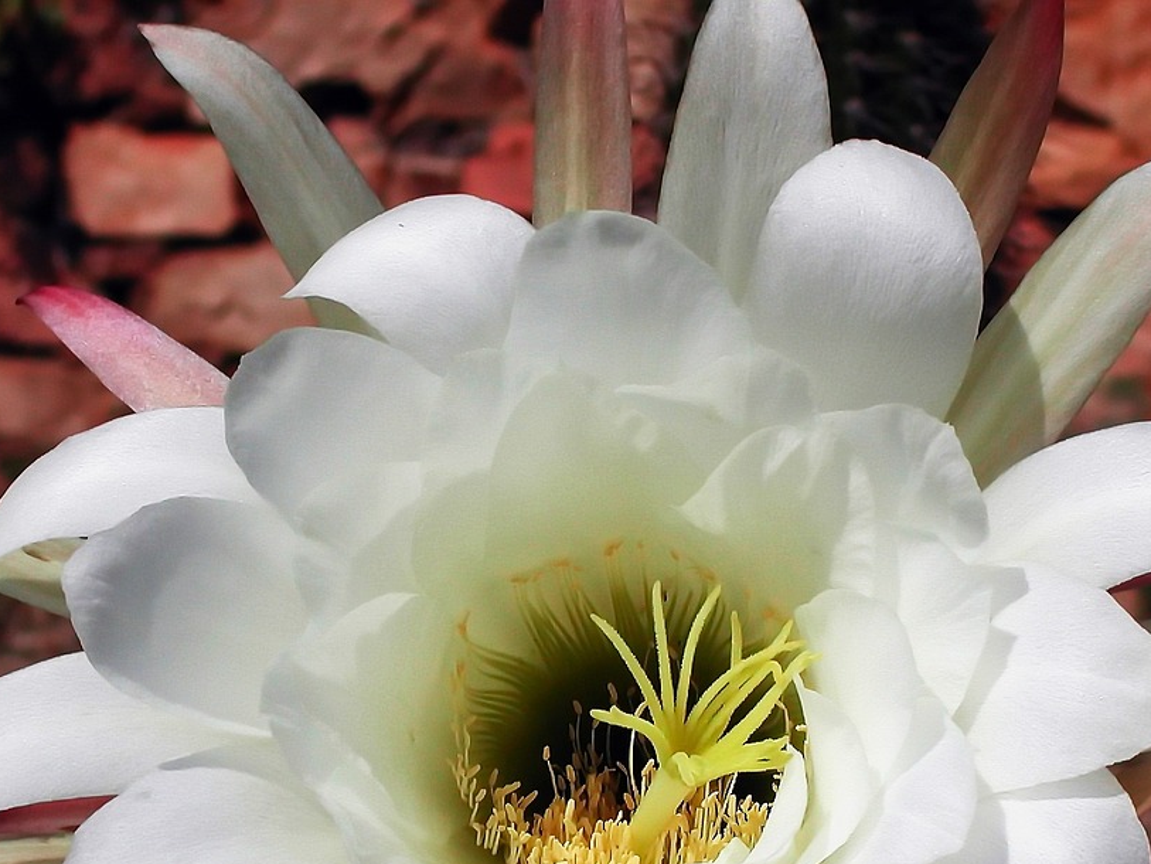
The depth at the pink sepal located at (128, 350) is 295 millimeters.
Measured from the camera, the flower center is 302 millimeters away.
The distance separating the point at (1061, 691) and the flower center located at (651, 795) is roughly 62 millimeters.
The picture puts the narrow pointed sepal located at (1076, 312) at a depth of 274 millimeters.
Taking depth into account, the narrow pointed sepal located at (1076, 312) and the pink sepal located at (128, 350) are 108 millimeters apart.
